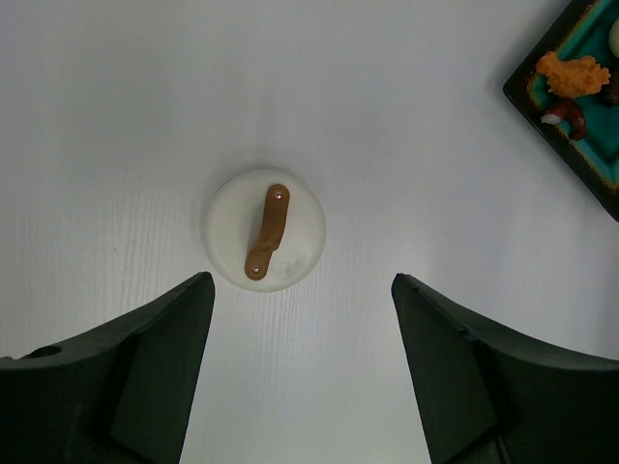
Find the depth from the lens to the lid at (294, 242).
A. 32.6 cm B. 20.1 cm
A
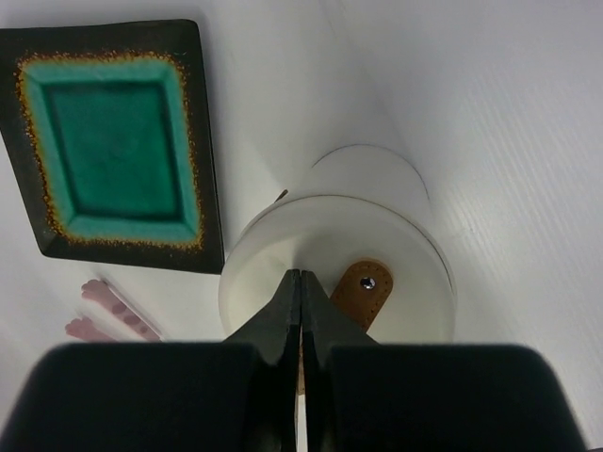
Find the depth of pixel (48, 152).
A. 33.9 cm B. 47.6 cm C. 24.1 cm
A
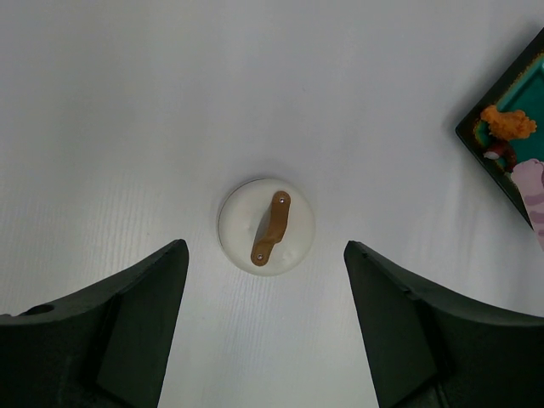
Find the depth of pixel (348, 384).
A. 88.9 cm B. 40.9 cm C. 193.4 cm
B
